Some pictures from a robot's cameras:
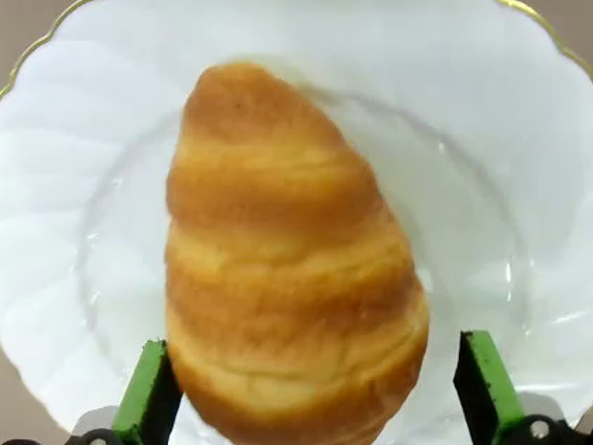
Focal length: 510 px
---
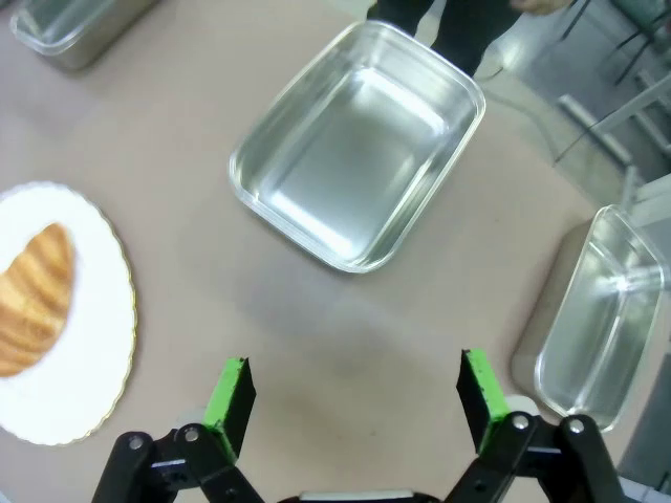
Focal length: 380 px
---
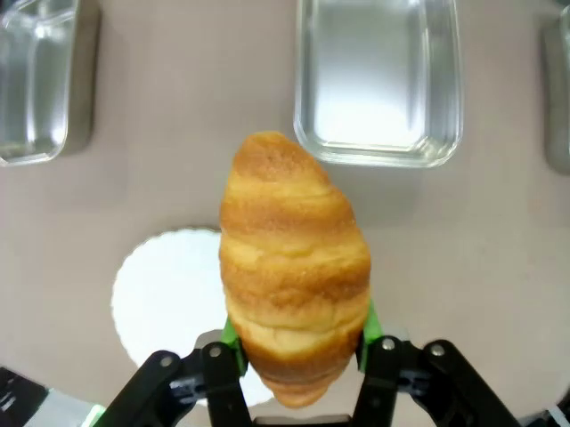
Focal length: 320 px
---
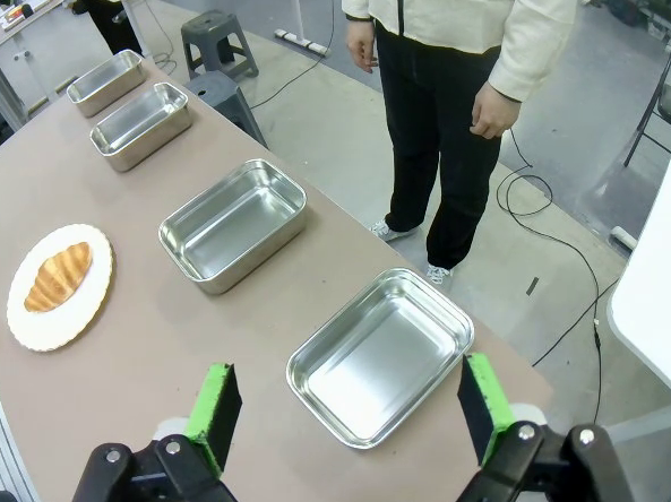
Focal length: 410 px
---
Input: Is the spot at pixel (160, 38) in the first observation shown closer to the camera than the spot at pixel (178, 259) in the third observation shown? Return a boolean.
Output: True
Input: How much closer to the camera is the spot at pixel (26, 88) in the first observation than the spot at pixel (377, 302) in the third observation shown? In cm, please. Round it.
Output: 19 cm.
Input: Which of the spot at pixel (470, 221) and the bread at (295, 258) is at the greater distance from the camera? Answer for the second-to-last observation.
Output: The spot at pixel (470, 221).
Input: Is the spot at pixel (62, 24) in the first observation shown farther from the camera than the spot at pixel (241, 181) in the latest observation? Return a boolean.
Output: False
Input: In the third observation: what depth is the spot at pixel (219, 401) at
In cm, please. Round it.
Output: Approximately 8 cm.
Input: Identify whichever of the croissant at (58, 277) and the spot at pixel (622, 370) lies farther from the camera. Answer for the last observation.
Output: The spot at pixel (622, 370).
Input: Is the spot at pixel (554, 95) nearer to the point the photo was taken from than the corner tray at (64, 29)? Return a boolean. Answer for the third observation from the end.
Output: False
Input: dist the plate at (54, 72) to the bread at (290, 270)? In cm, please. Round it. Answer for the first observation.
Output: Approximately 8 cm.
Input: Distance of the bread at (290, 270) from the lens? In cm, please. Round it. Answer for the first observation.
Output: Approximately 11 cm.
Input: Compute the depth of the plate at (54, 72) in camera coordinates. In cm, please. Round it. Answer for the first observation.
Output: Approximately 12 cm.
